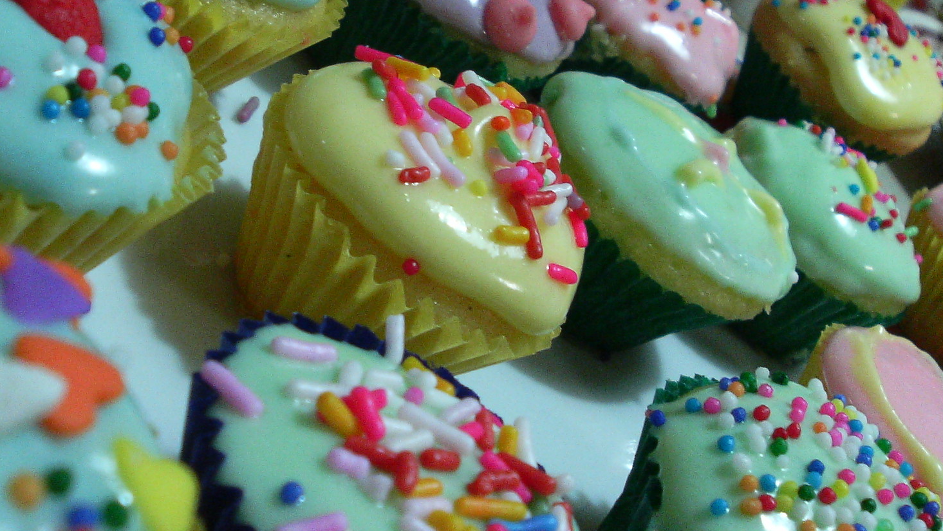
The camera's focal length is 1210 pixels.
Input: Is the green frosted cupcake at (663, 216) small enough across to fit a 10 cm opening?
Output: yes
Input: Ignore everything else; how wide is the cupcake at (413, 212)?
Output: Around 6.3 cm, I'd say.
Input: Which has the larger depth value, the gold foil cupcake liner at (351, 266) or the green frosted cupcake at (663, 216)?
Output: the green frosted cupcake
